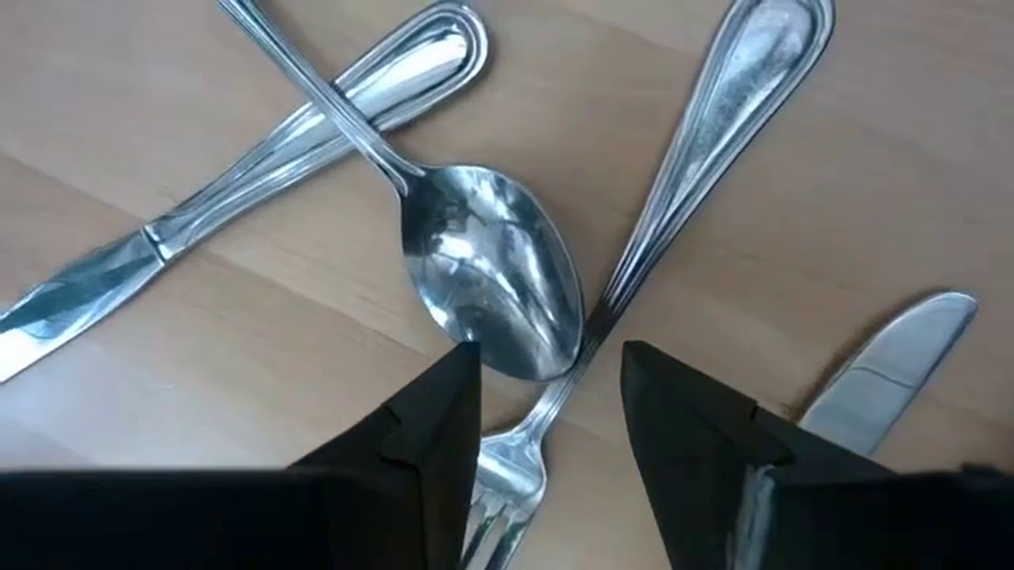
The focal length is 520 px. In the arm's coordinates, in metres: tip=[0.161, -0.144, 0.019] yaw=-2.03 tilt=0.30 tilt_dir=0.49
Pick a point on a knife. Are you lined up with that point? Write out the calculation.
Knife: pixel (864, 398)
Where the gripper would land: (564, 355)
Gap right in the image ≈ 0.069 m
Gap up in the image ≈ -0.009 m
Image right, in the arm's axes = (cos(yaw), sin(yaw)) = (cos(-2.03), sin(-2.03)) = (-0.443, -0.896)
Image up, in the arm's axes = (-sin(yaw), cos(yaw)) = (0.896, -0.443)
Move = gap right × image right + gap up × image up = 0.069 × (-0.443, -0.896) + (-0.009) × (0.896, -0.443) = (-0.039, -0.058) m
New position = tip + move = (0.161, -0.144) + (-0.039, -0.058) = (0.122, -0.202) m
Length of the move = √((-0.039)² + (-0.058)²) = 0.070 m
Lined up (within 0.02 m)? 0.070 ≥ 0.02, so no
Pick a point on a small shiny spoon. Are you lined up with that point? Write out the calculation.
Small shiny spoon: pixel (487, 258)
Where the gripper would land: (564, 355)
Gap right in the image ≈ -0.018 m
Gap up in the image ≈ 0.022 m
Image right, in the arm's axes = (cos(yaw), sin(yaw)) = (cos(-2.03), sin(-2.03)) = (-0.443, -0.896)
Image up, in the arm's axes = (-sin(yaw), cos(yaw)) = (0.896, -0.443)
Move = gap right × image right + gap up × image up = -0.018 × (-0.443, -0.896) + 0.022 × (0.896, -0.443) = (0.028, 0.006) m
New position = tip + move = (0.161, -0.144) + (0.028, 0.006) = (0.189, -0.138) m
Length of the move = √(0.028² + 0.006²) = 0.029 m
Lined up (within 0.02 m)? 0.029 ≥ 0.02, so no
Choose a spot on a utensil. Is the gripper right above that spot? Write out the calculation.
Utensil: pixel (772, 37)
Where the gripper would land: (564, 355)
Gap right in the image ≈ 0.041 m
Gap up in the image ≈ 0.070 m
Image right, in the arm's axes = (cos(yaw), sin(yaw)) = (cos(-2.03), sin(-2.03)) = (-0.443, -0.896)
Image up, in the arm's axes = (-sin(yaw), cos(yaw)) = (0.896, -0.443)
Move = gap right × image right + gap up × image up = 0.041 × (-0.443, -0.896) + 0.070 × (0.896, -0.443) = (0.045, -0.068) m
New position = tip + move = (0.161, -0.144) + (0.045, -0.068) = (0.206, -0.212) m
Length of the move = √(0.045² + (-0.068)²) = 0.082 m
Lined up (within 0.02 m)? 0.082 ≥ 0.02, so no
